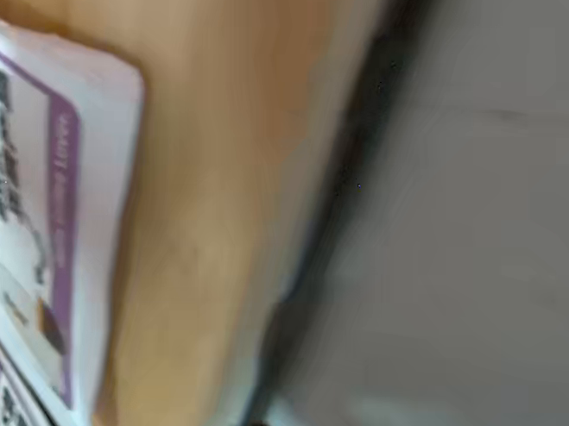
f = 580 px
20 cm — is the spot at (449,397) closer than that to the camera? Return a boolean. True
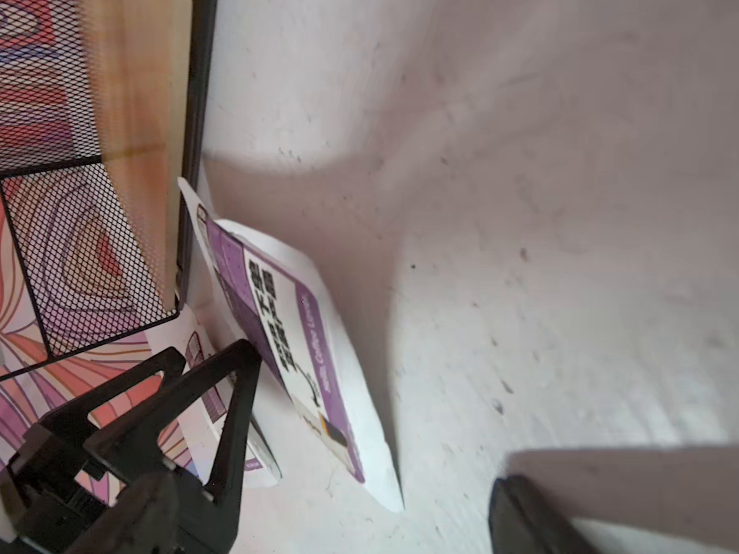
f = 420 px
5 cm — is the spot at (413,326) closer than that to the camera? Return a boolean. False
